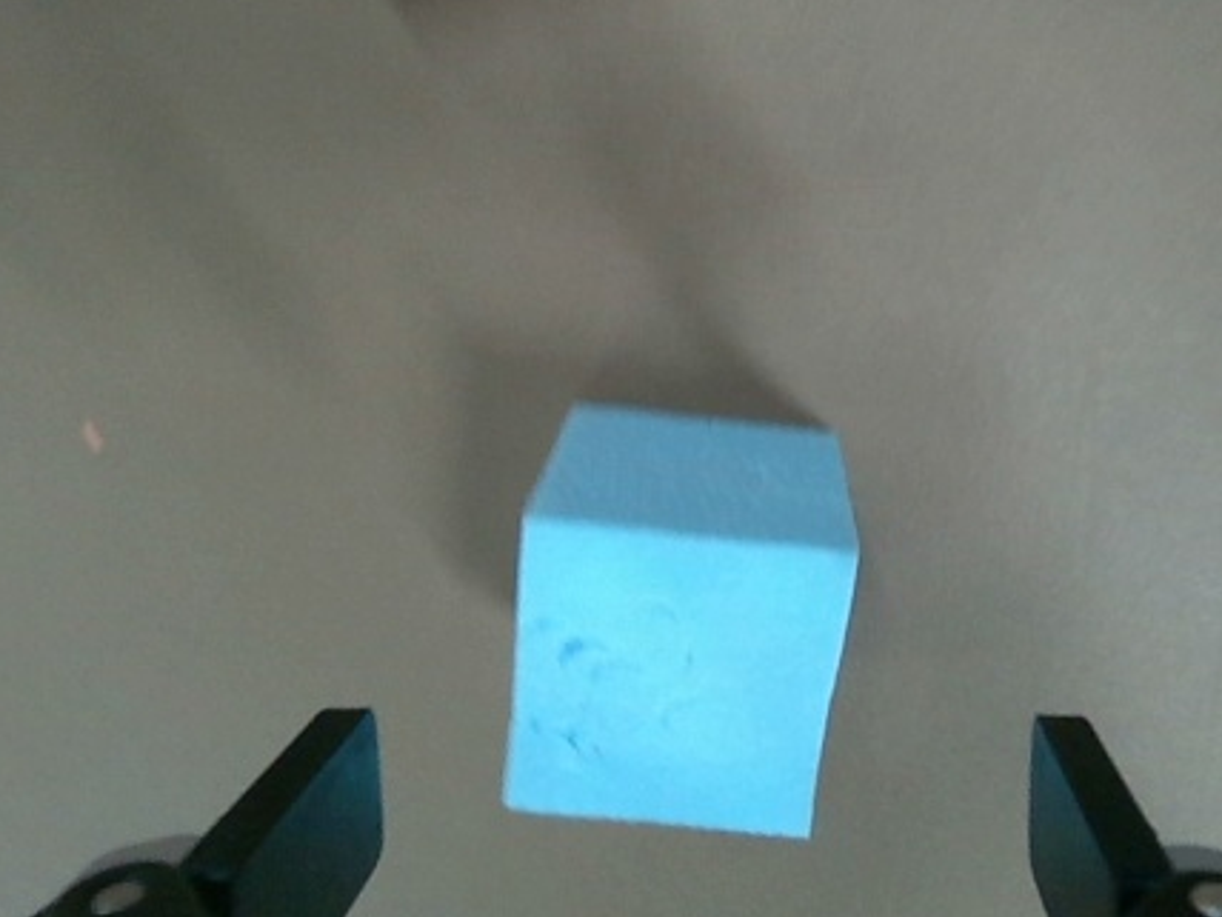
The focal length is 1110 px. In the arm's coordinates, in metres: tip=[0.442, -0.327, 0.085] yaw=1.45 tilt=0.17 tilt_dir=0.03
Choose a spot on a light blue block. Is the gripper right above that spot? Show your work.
Light blue block: pixel (692, 547)
Spot straight below the gripper: (710, 665)
Offset right in the image: about -0.003 m
Offset up in the image: about 0.023 m
Image right, in the arm's axes = (cos(yaw), sin(yaw)) = (cos(1.45), sin(1.45)) = (0.121, 0.993)
Image up, in the arm's axes = (-sin(yaw), cos(yaw)) = (-0.993, 0.121)
Move = offset right * image right + offset up * image up = -0.003 * (0.121, 0.993) + 0.023 * (-0.993, 0.121) = (-0.023, 0.000) m
Goal = tip + move = (0.442, -0.327) + (-0.023, 0.000) = (0.419, -0.327) m
Distance to move = sqrt((-0.023)^2 + 0.000^2) = 0.023 m
Lined up (within 0.02 m)? 0.023 >= 0.02, so no
